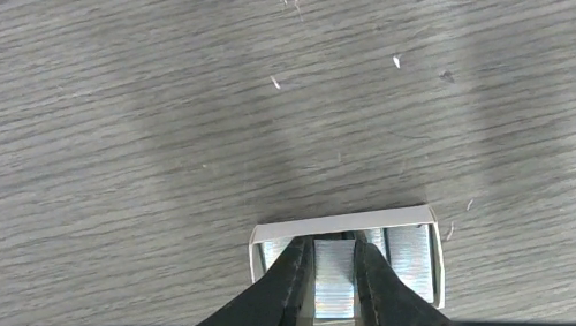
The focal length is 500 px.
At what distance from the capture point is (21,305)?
0.17 meters

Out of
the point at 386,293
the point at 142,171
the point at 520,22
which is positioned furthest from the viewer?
the point at 142,171

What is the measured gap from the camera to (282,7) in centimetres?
13.8

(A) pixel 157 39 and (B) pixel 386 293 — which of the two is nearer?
(B) pixel 386 293

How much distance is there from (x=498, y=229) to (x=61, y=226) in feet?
0.45

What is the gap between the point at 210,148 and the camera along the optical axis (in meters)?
0.15

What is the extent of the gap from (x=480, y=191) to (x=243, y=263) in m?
0.08

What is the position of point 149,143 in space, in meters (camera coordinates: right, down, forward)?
(-0.040, -0.006, 0.152)

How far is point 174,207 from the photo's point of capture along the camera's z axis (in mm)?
158

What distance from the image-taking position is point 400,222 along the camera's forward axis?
0.15m

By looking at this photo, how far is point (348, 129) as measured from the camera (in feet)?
0.48

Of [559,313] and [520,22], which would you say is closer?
[520,22]

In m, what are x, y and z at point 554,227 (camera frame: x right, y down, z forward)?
(0.085, 0.021, 0.150)

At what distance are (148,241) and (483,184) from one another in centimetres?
10.7

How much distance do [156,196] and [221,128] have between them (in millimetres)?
30

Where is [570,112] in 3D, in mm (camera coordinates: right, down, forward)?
(84, -15, 140)

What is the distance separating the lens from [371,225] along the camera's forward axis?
151mm

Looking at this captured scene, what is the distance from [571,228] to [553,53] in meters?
0.06

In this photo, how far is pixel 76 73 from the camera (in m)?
0.15

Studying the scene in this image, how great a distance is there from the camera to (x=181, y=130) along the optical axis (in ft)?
0.49

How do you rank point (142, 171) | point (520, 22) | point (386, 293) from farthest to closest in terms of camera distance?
point (142, 171) → point (520, 22) → point (386, 293)

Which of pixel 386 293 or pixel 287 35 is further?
pixel 287 35

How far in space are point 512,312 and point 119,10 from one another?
153 mm
